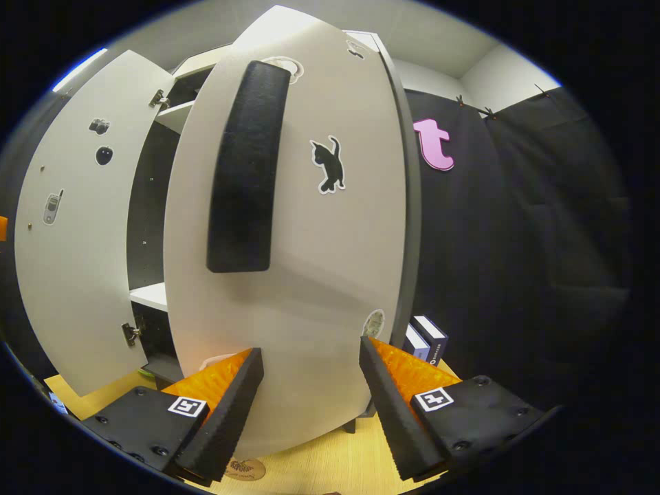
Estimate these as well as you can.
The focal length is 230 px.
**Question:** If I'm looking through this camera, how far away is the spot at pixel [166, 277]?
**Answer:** about 9.0 centimetres

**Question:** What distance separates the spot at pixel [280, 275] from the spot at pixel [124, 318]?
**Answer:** about 40.0 centimetres

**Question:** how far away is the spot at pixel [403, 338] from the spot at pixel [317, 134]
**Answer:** about 27.7 centimetres

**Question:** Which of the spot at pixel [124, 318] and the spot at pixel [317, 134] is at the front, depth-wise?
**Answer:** the spot at pixel [317, 134]

